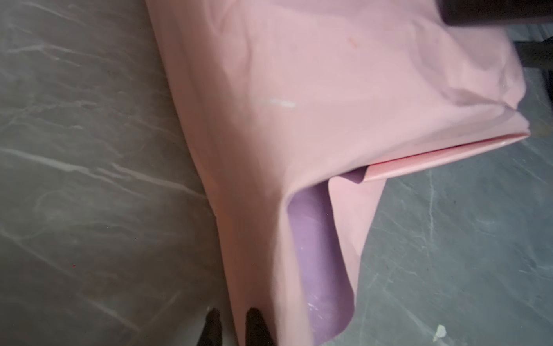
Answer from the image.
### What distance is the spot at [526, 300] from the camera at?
24.0 cm

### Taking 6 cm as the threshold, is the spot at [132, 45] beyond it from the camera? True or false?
true

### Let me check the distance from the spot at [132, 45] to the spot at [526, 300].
32.7 cm

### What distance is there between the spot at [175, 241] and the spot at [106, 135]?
5.5 cm

